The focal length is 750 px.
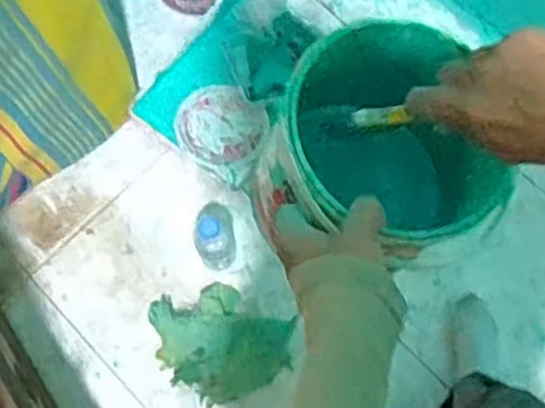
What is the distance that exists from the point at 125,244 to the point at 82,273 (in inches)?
3.78

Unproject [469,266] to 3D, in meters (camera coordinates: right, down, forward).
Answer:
(0.356, 0.107, 1.395)

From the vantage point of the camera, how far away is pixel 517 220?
4.806 feet

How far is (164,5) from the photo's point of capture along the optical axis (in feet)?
5.178

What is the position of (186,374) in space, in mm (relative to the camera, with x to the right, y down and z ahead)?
(-154, 297, 1368)

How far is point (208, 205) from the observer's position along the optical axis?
1.437 metres

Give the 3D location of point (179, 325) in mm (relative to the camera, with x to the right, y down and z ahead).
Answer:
(-167, 211, 1367)

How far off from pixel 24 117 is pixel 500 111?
3.144 ft

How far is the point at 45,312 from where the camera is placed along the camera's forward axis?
1.434 m

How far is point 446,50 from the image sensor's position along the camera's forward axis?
60.9 cm

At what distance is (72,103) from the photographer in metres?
1.304

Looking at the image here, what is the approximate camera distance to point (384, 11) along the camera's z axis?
5.267ft

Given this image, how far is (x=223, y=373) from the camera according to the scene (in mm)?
1360

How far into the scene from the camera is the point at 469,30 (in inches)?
61.75
